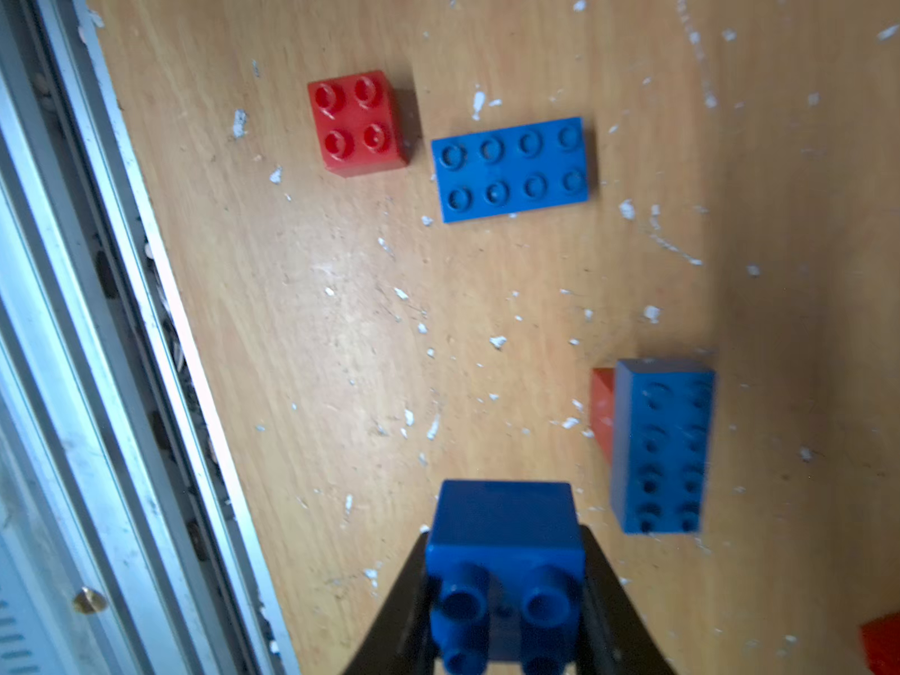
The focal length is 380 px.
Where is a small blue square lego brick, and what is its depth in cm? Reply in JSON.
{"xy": [505, 556], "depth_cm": 7.5}
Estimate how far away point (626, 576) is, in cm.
22.4
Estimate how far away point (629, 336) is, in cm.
19.4
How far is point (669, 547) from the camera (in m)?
0.221
